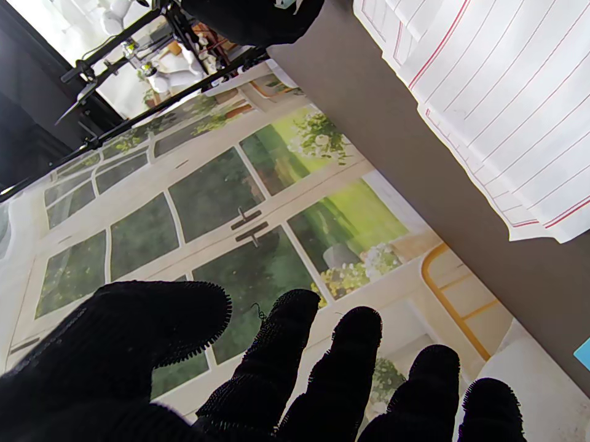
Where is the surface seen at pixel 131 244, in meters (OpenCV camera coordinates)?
(-0.363, 0.053, 0.749)

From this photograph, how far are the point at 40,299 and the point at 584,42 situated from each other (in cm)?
93.3

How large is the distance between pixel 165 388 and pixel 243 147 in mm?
554

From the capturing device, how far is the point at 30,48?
11.974 feet

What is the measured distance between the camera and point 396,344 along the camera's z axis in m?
0.475

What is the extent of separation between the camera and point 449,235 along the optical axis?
51.8 centimetres

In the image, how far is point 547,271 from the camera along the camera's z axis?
33.0 centimetres

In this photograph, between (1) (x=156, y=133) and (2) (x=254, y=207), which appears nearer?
(2) (x=254, y=207)

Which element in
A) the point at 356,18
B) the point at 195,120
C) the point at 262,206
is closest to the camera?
the point at 356,18

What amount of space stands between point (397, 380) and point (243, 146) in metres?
0.625

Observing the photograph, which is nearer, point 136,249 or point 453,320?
point 453,320

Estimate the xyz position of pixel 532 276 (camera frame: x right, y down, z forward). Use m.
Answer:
(0.261, 0.061, 0.363)

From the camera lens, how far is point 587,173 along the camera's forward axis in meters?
0.211

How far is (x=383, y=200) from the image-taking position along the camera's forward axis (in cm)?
62.1

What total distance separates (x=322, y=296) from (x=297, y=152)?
14.27 inches

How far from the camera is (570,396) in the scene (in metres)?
0.405

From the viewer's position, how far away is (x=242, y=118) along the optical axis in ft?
3.029

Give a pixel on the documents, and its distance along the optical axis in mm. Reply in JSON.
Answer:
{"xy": [558, 110], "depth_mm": 208}
